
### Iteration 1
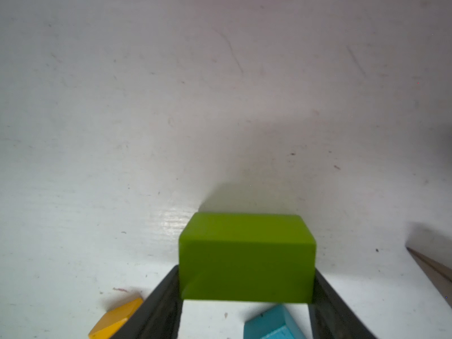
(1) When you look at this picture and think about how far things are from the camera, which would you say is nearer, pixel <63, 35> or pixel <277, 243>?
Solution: pixel <277, 243>
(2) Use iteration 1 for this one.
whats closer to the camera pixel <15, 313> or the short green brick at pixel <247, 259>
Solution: the short green brick at pixel <247, 259>

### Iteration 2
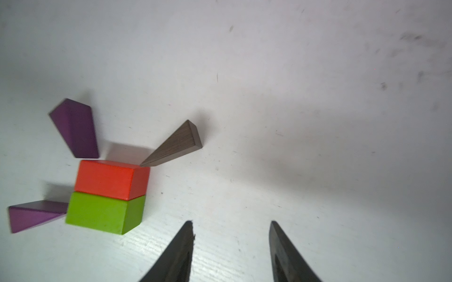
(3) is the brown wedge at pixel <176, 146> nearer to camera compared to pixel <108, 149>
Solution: yes
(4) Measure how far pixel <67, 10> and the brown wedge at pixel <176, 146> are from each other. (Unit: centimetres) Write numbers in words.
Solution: twenty-six centimetres
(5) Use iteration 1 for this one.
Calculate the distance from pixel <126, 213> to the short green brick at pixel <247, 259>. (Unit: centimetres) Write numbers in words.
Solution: eight centimetres
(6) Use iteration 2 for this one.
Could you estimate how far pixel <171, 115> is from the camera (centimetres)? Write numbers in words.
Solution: nineteen centimetres

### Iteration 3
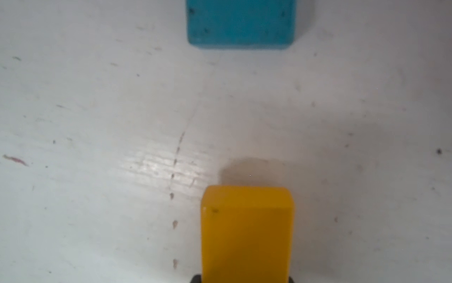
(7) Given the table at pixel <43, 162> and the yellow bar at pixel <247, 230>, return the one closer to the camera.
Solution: the yellow bar
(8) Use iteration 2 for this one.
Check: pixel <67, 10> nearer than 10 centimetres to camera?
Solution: no
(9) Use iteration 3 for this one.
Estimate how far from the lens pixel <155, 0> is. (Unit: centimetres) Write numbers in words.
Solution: eight centimetres
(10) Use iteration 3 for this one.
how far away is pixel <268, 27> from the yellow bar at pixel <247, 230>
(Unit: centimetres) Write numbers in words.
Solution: five centimetres
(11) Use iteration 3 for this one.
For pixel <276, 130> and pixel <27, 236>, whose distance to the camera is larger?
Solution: pixel <27, 236>
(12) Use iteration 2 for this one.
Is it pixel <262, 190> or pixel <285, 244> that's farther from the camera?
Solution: pixel <262, 190>
